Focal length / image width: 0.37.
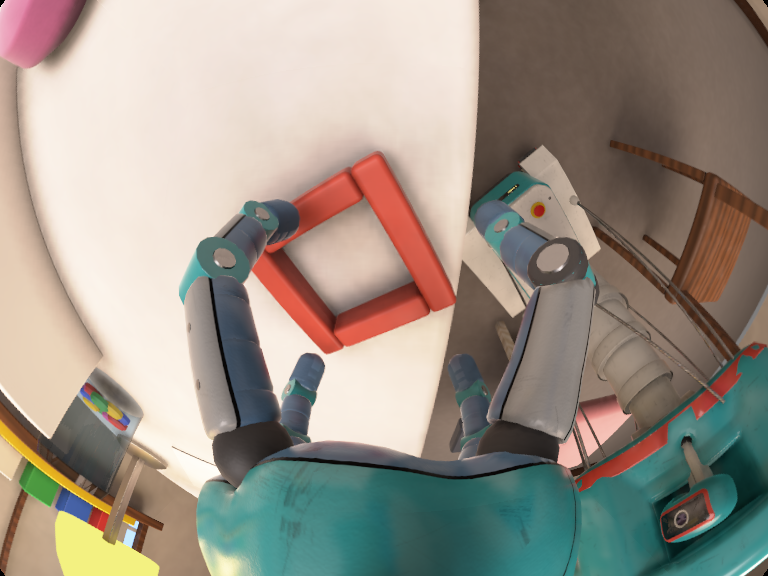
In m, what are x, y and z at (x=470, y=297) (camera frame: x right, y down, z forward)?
(0.350, 0.038, 1.126)

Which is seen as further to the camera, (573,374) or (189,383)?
(189,383)

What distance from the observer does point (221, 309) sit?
51 mm

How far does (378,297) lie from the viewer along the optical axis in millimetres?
161

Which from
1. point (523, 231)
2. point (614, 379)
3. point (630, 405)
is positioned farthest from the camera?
point (614, 379)

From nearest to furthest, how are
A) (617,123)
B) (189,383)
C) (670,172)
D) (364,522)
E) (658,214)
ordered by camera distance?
1. (364,522)
2. (189,383)
3. (617,123)
4. (670,172)
5. (658,214)

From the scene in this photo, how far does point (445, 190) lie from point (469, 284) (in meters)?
1.01

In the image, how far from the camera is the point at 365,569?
0.02 meters

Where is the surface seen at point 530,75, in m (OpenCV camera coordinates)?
(0.465, -0.675, 0.651)

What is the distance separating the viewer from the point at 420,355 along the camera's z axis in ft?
0.63

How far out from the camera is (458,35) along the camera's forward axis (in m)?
0.09

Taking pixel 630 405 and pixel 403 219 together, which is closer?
pixel 403 219

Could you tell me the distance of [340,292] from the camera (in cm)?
16.4

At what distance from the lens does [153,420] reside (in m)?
0.30

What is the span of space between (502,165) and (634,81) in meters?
0.72

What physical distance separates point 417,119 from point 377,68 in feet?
0.10

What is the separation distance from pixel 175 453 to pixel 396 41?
0.62 meters

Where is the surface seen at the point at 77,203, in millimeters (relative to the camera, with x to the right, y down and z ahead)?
(-235, -65, 121)

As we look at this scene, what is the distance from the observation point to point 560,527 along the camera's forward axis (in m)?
0.02

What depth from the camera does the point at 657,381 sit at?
31.9 centimetres

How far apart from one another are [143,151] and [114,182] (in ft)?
0.12

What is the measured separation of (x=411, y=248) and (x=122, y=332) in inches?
10.99

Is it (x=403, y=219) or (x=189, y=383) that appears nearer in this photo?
(x=403, y=219)
